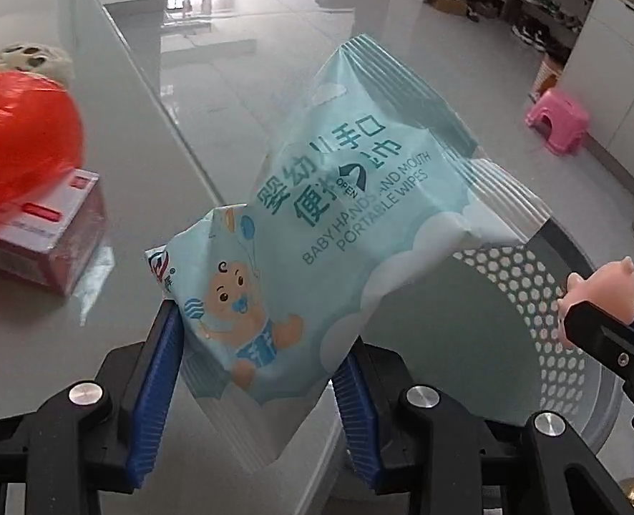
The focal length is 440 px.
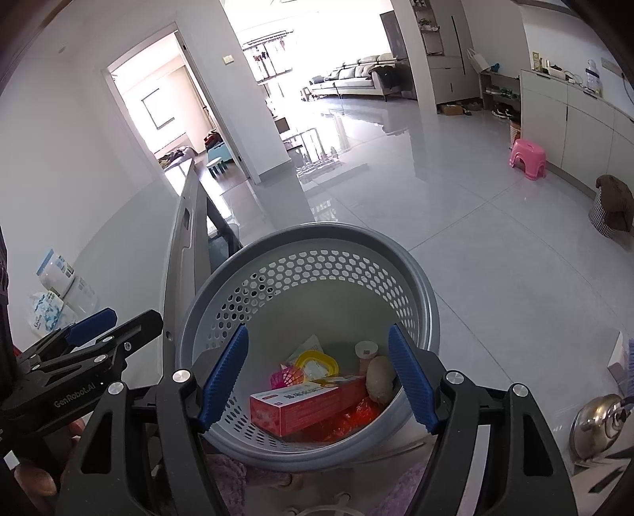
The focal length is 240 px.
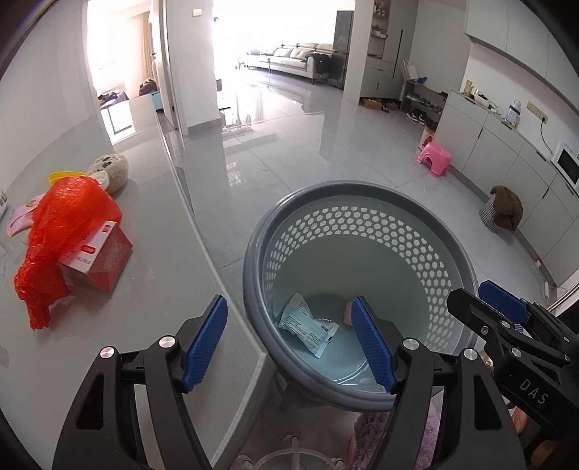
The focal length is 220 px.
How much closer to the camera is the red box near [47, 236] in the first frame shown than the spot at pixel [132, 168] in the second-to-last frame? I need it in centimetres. 148.0 centimeters
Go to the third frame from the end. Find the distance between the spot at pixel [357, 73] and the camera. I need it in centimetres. Approximately 10.6 centimeters
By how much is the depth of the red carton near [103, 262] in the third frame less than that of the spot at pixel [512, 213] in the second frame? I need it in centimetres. 94.9 centimeters
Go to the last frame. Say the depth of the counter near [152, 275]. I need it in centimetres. Approximately 15.6 centimeters
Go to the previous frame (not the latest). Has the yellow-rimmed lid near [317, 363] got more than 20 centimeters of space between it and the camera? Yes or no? Yes
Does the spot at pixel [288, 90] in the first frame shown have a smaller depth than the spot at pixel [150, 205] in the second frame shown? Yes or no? No
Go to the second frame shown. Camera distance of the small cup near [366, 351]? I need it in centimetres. Approximately 37.4 centimeters
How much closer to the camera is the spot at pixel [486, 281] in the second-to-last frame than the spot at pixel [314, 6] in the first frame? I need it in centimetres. 156.6 centimeters
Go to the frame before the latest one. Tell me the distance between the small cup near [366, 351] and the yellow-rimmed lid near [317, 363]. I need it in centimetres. Approximately 8.3 centimeters
